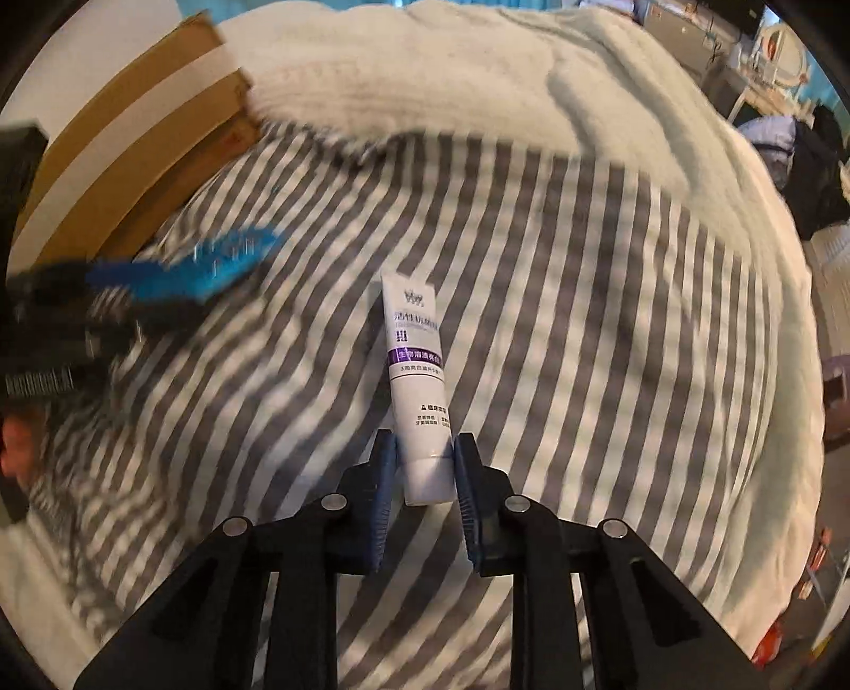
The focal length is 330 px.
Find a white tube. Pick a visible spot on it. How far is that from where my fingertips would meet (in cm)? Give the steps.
Where the fingertips would meet: at (429, 445), depth ≈ 12.9 cm
White tube: at (416, 371), depth ≈ 13.2 cm
Ahead = object depth - fingertip depth = 13.2 - 12.9 = 0.3 cm
Right of the fingertips ≈ -0.5 cm
Down from the fingertips ≈ -3.0 cm
Total distance = sqrt(ahead^2 + right^2 + down^2) = sqrt(0.3^2 + (-0.5)^2 + (-3.0)^2) = 3.1 cm
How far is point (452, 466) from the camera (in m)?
0.119
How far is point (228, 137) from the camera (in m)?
0.193
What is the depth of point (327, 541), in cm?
6.4
